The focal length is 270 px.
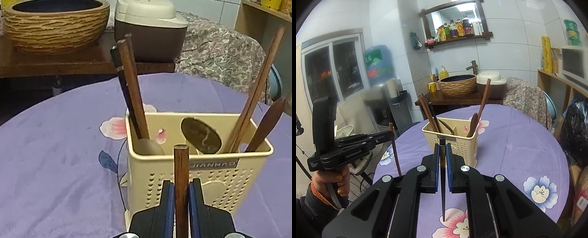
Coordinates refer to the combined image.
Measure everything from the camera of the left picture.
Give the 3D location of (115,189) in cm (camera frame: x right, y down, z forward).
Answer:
(-4.7, 10.2, 39.0)

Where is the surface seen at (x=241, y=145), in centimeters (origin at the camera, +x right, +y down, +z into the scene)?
(11.3, 3.2, 31.1)

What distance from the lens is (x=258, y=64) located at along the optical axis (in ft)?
3.188

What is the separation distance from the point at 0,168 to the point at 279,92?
3.979 ft

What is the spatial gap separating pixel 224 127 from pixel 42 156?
0.974ft

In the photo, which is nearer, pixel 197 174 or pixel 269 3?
pixel 197 174

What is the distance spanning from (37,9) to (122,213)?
916 millimetres

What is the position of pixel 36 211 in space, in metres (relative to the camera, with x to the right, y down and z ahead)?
(-0.153, 0.124, 0.338)

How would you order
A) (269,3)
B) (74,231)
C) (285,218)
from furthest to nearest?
(269,3) > (285,218) > (74,231)

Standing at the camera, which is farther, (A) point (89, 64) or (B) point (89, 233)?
(A) point (89, 64)

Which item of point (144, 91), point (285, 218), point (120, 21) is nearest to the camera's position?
point (285, 218)

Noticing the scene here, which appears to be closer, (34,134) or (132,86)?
(132,86)

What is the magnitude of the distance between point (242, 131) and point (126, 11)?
23.33 inches

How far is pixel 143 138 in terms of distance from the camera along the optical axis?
266 mm

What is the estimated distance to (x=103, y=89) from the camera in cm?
61.7

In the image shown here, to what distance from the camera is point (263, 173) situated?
445 millimetres

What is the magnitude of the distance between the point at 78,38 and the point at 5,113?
0.447m

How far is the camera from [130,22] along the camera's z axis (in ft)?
2.511

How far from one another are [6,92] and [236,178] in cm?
112.1

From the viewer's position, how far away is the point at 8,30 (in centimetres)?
79.4

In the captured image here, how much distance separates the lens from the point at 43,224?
32.2 cm

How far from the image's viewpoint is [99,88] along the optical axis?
0.622m

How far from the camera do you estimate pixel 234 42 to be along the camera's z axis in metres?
0.881
